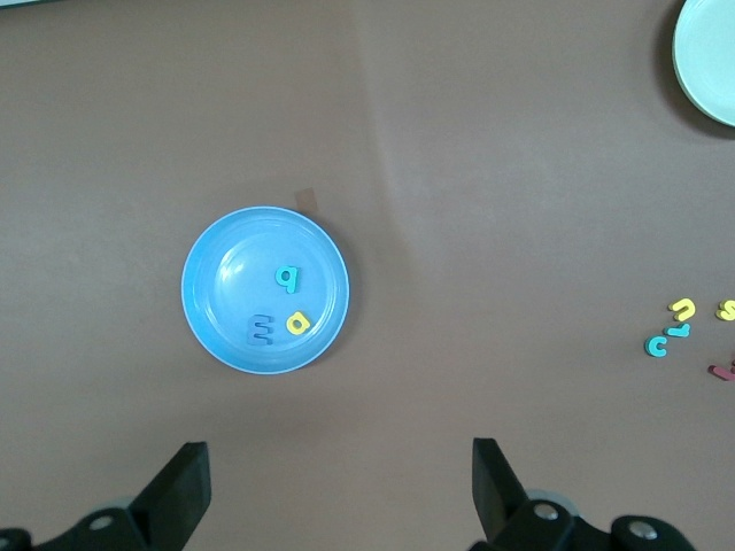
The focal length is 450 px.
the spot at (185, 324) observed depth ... 553 millimetres
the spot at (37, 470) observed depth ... 568 millimetres
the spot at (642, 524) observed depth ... 96 millimetres
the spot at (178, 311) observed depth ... 552 millimetres
